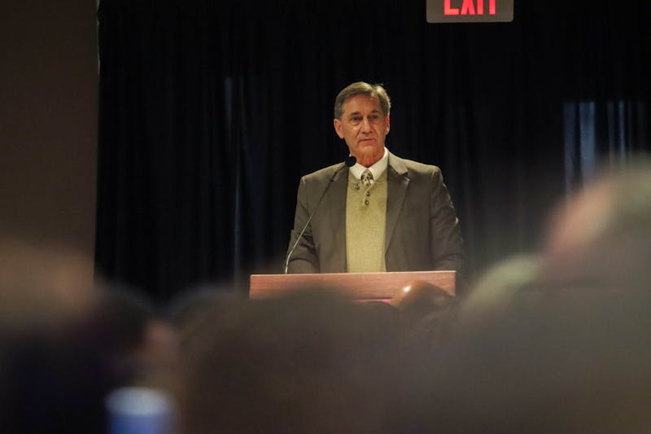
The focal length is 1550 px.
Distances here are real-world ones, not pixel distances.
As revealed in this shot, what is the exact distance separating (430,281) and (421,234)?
2.76m

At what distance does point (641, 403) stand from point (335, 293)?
166 mm

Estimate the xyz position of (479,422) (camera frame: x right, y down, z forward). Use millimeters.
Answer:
(70, 93, 704)

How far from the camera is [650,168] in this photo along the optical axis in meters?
8.48

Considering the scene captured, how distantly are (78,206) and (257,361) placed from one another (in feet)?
28.0

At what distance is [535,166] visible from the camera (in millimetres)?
8609

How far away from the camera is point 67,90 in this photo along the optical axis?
9.10m

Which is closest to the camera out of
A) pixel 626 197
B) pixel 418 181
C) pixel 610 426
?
pixel 610 426

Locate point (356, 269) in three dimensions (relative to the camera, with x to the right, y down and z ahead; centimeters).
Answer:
(12, 20, 584)

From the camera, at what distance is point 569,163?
861cm

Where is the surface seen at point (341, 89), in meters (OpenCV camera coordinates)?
(0.09, -0.73, 8.87)

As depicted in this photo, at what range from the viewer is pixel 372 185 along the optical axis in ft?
19.6

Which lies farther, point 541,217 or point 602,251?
point 541,217

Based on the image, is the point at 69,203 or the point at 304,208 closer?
the point at 304,208

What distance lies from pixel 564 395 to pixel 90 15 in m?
8.83

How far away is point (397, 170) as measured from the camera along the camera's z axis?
19.5 feet

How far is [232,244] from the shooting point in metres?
8.88

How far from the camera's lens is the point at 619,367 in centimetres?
67

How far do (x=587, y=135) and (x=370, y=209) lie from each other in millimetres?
3033

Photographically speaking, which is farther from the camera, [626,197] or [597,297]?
[626,197]

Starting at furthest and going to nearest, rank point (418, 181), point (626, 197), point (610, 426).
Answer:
point (418, 181), point (626, 197), point (610, 426)

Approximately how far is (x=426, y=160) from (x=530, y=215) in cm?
67

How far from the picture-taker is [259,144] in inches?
353
